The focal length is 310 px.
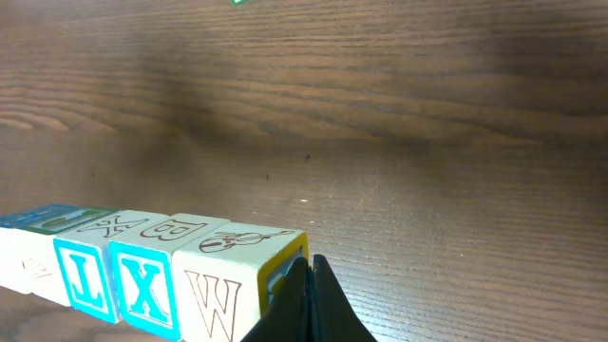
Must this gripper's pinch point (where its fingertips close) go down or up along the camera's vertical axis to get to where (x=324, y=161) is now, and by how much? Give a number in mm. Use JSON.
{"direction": "up", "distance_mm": 41}

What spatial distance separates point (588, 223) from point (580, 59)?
4.28 inches

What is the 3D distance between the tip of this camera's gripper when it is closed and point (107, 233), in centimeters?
7.1

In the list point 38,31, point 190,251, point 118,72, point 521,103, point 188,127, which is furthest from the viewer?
point 38,31

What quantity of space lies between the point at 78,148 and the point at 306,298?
0.36 m

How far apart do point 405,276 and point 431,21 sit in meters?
0.20

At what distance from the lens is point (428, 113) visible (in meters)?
0.23

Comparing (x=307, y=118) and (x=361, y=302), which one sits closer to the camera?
(x=361, y=302)

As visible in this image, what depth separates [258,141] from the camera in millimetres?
267

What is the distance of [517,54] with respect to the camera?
0.710ft

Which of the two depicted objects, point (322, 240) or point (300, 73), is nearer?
point (322, 240)

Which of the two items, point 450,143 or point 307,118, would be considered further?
point 307,118

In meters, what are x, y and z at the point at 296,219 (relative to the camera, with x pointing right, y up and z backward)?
(-0.003, -0.040, -0.244)

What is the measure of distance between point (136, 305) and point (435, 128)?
21.0 centimetres

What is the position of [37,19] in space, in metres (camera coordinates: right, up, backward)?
(-0.348, 0.198, -0.403)

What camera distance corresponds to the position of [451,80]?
0.745 ft

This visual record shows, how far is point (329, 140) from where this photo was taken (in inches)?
9.75

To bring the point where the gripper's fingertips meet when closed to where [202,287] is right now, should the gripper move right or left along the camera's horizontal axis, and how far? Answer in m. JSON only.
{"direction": "left", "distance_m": 0.028}

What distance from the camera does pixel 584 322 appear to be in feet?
0.59

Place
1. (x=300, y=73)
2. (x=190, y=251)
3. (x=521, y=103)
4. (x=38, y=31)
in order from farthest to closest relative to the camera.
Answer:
1. (x=38, y=31)
2. (x=300, y=73)
3. (x=521, y=103)
4. (x=190, y=251)

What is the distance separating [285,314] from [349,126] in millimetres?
198

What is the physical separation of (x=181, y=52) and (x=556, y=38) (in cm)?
31.5

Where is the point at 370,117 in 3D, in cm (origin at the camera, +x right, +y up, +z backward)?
(5.4, 4.1, -24.1)

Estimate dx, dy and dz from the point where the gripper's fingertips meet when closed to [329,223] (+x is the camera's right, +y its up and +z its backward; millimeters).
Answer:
(22, -6, -141)

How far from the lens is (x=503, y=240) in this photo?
0.20 metres

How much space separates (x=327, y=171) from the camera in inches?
9.60

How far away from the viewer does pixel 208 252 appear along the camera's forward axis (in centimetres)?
8.9
